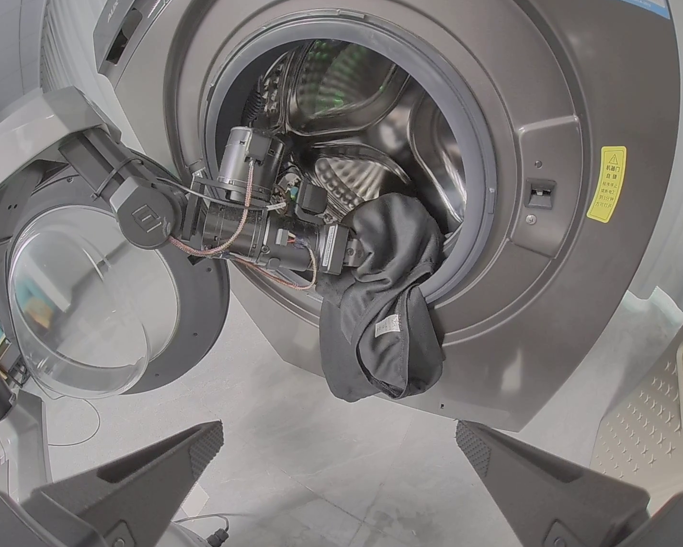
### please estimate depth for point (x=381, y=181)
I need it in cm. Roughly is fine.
That's 50 cm.

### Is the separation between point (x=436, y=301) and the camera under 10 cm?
no

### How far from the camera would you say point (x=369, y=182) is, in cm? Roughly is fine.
52 cm.

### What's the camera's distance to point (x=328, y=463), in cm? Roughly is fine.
About 43 cm.

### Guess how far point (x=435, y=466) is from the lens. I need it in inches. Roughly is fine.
Its depth is about 15 in.

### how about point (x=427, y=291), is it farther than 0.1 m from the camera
yes

